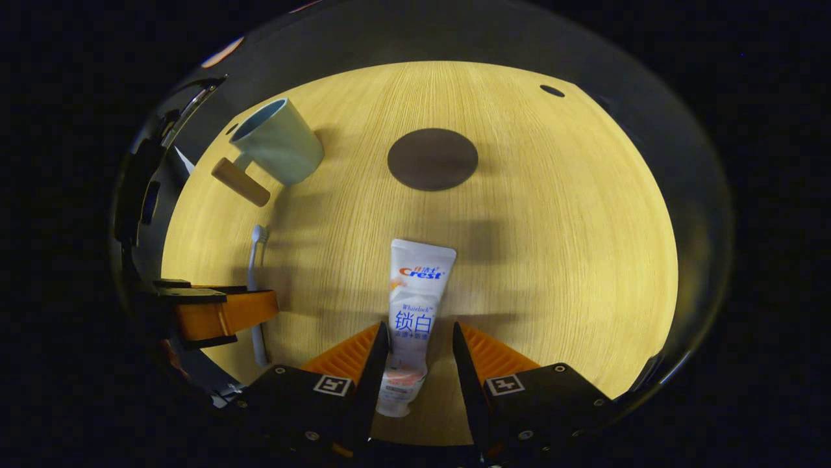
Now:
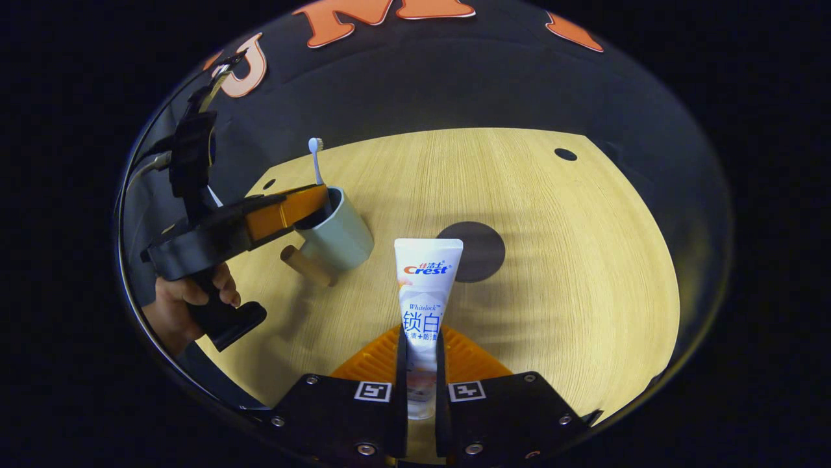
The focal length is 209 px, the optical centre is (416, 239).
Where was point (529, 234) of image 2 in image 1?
[521, 149]
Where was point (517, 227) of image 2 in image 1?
[506, 140]
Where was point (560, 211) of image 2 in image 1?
[552, 134]
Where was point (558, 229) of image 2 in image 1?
[552, 149]
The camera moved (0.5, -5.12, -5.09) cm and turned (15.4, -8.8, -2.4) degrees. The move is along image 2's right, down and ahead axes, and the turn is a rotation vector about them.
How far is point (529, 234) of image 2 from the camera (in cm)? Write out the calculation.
In image 1: (521, 149)
Lens distortion: too large to triangulate
Depth by eye ~ 25.3 cm
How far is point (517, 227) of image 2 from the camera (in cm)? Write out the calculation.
In image 1: (506, 140)
Lens distortion: too large to triangulate
Depth by eye ~ 26.5 cm
